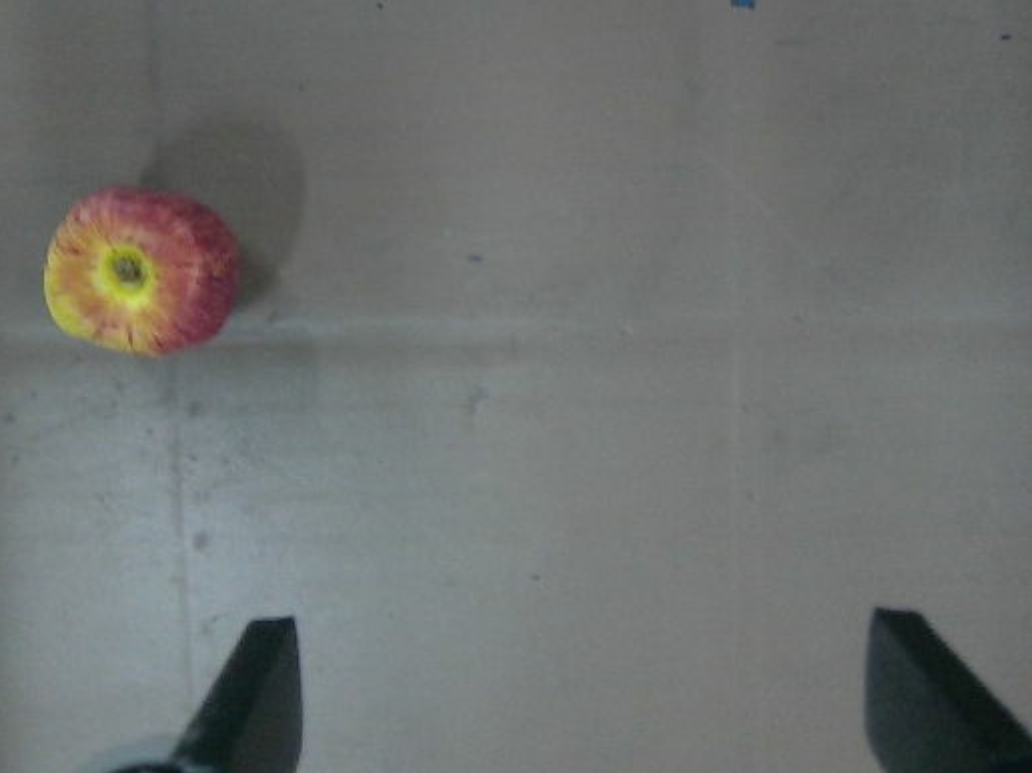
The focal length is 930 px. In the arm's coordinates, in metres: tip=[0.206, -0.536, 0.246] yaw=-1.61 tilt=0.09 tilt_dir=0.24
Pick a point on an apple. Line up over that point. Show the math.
Apple: at (141, 261)
Where the gripper would land: (556, 425)
Error right in the picture ≈ -0.151 m
Error up in the picture ≈ 0.073 m
Picture right, in the arm's axes = (cos(yaw), sin(yaw)) = (cos(-1.61), sin(-1.61)) = (-0.039, -0.999)
Picture up, in the arm's axes = (-sin(yaw), cos(yaw)) = (0.999, -0.039)
Move = error right × picture right + error up × picture up = -0.151 × (-0.039, -0.999) + 0.073 × (0.999, -0.039) = (0.079, 0.148) m
New position = tip + move = (0.206, -0.536) + (0.079, 0.148) = (0.285, -0.388) m
Distance to move = √(0.079² + 0.148²) = 0.168 m
Lined up already (within 0.02 m)? 0.168 ≥ 0.02, so no
